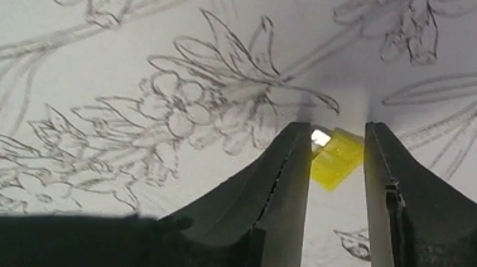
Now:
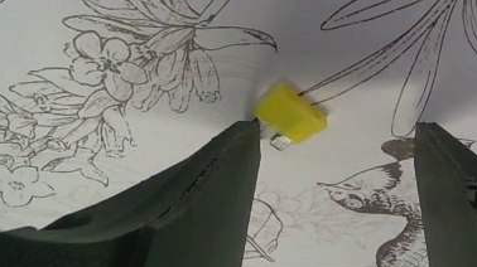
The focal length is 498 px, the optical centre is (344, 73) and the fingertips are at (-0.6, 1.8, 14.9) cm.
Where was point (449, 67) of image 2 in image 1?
out of view
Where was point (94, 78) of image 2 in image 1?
[159, 113]
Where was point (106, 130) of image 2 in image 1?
[154, 160]
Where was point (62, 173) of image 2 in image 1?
[95, 192]
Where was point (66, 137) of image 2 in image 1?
[111, 161]
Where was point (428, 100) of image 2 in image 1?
[452, 174]
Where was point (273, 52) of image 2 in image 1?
[334, 116]
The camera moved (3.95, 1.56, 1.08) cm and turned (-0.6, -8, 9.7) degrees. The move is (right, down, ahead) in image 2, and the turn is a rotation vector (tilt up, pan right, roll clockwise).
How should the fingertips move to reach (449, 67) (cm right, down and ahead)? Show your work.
Match in image 1: out of view, so can't triangulate
Depth ≈ 14.5 cm
Right of the camera = (x − centre x) × depth ÷ focal length = (449 − 344) × 14.5 ÷ 498 = 3.1 cm
Down from the camera = (y − centre y) × depth ÷ focal length = (67 − 73) × 14.5 ÷ 498 = -0.2 cm
Offset = (right, down, depth) − fingertips = (3.1, -0.2, 14.5) − (-0.6, 1.8, 14.9) = (3.7, -2.0, -0.4) cm
Would closing now pinch that exact spot? maybe
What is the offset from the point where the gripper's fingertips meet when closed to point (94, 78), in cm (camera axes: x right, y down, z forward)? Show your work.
Match in image 1: (159, 113)
Lens distortion: small
With the camera's turn undone = (159, 113) rotated by (0.6, 8, -9.7) degrees = (243, 130)
Parallax in x = 243 − 94 = 149 px
Pixels from centre = 243 − 344 = -101 px
Depth = (focal length × move right − pixels from centre × move ahead) ÷ parallax = (498 × 3.95 − (-101) × 1.08) ÷ 149 = (1967.1 − (-109.08)) ÷ 149 = 2076.18 ÷ 149 = 13.9 cm
Right of the camera = (x − centre x) × depth ÷ focal length = (94 − 344) × 13.9 ÷ 498 = -7.0 cm
Down from the camera = (y − centre y) × depth ÷ focal length = (78 − 73) × 13.9 ÷ 498 = 0.1 cm
Offset = (right, down, depth) − fingertips = (-7.0, 0.1, 13.9) − (-0.6, 1.8, 14.9) = (-6.4, -1.7, -1.0) cm
Would closing now pinch that exact spot? no
